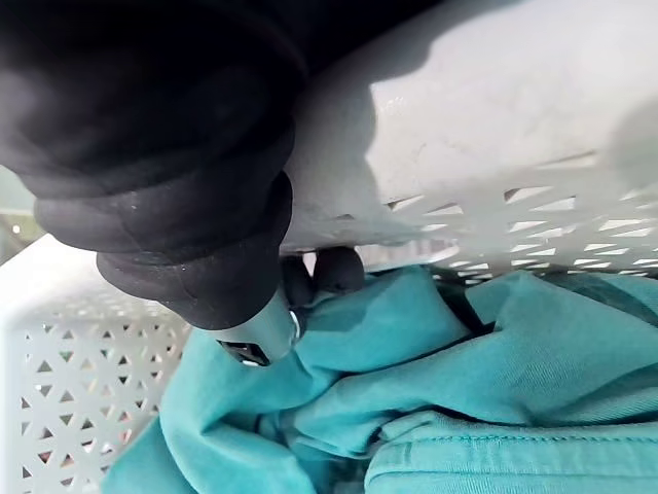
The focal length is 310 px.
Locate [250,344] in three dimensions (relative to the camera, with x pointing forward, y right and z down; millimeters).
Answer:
(83, -19, 22)

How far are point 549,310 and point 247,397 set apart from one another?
115 millimetres

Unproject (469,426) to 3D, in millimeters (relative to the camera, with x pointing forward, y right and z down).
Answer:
(103, 49, 55)

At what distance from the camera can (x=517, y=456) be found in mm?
95

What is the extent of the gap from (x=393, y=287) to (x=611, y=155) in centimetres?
7.6

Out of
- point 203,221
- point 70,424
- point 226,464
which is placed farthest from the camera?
point 70,424

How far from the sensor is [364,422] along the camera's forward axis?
12.1 centimetres

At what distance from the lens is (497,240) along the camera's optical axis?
9.8 centimetres

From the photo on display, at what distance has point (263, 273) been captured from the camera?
0.220 feet

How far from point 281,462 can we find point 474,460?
0.070 metres

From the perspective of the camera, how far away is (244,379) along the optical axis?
12.0 cm

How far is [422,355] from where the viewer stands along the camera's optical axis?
0.123 metres

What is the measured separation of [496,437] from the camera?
3.88 inches

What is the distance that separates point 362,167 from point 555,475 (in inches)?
4.16

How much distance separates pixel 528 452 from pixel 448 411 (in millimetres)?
25

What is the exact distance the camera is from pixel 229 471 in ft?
0.395

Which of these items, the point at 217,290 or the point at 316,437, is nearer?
the point at 217,290

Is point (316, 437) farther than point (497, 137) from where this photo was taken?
Yes

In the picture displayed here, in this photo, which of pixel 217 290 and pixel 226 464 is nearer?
pixel 217 290

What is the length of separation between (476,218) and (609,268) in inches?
3.26

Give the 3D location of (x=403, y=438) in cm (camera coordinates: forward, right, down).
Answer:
(11.2, 3.0, 6.4)

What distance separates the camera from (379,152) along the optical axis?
0.064m

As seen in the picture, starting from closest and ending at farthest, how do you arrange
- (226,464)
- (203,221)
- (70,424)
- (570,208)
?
(203,221), (570,208), (226,464), (70,424)
